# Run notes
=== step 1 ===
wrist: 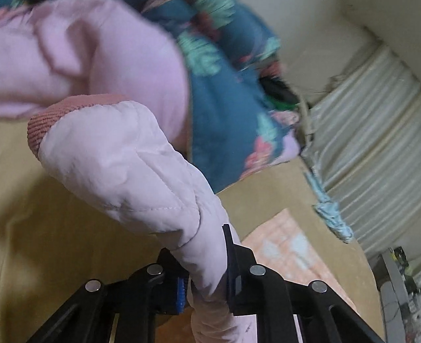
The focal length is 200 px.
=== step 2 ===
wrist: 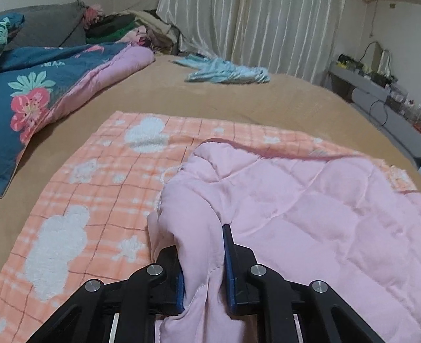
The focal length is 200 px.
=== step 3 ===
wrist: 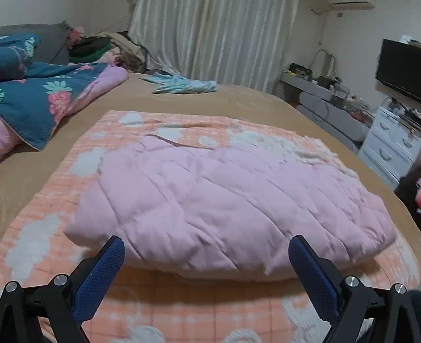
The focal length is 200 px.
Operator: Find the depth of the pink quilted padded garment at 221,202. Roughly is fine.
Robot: Roughly 0.25 meters.
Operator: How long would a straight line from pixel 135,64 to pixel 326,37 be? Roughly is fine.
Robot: Roughly 2.72 meters.
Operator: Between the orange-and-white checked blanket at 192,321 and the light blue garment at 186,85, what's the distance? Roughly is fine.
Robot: Roughly 1.26 meters.
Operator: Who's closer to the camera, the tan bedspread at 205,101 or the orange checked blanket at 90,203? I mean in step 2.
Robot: The orange checked blanket.
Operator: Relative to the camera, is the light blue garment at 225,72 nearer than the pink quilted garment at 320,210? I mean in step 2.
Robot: No.
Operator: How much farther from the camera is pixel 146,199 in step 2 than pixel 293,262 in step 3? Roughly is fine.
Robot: 0.18 meters.
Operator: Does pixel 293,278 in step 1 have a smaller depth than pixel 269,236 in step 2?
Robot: No.
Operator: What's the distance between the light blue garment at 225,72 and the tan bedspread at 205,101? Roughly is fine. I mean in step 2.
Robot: Roughly 0.35 meters.
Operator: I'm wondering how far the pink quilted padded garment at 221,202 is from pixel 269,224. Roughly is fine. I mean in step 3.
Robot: Roughly 0.07 meters.
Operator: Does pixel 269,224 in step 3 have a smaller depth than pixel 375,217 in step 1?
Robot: Yes.
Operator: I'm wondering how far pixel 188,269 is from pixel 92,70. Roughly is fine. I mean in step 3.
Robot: Roughly 1.28 meters.
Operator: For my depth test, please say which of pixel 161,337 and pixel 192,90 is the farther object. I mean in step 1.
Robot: Pixel 192,90.
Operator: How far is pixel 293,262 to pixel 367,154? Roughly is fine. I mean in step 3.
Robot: Roughly 1.83 meters.
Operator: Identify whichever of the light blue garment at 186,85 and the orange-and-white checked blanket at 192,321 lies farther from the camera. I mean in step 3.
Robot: The light blue garment.
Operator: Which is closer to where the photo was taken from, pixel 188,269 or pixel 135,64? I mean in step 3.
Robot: Pixel 188,269.
